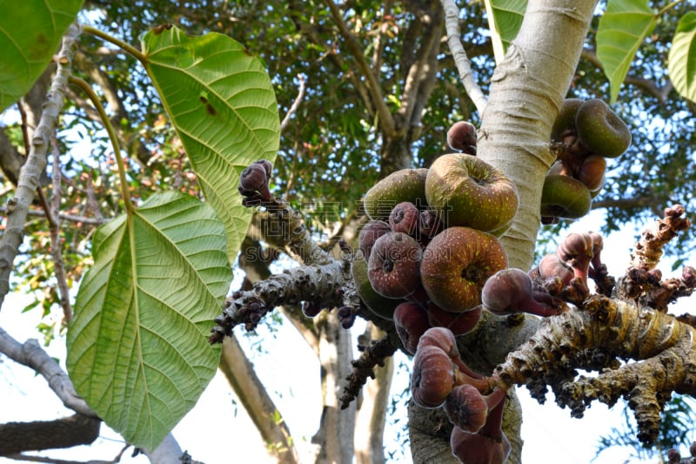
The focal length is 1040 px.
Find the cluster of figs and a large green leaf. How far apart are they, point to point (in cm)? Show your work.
Cluster of figs: pixel (580, 157), depth ~ 63.5 cm
Large green leaf: pixel (149, 316), depth ~ 66.5 cm
Offset in the image plane ~ 28.6 cm
Depth offset = 66.5 - 63.5 = 3.0 cm
Straight-line distance = sqrt(offset in the image plane**2 + depth offset**2) = sqrt(28.6**2 + 3.0**2) = 28.8 cm
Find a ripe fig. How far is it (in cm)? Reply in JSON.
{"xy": [471, 192], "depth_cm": 50.4}
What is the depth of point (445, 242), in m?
0.495
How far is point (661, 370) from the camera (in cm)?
43.5
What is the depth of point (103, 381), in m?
0.652
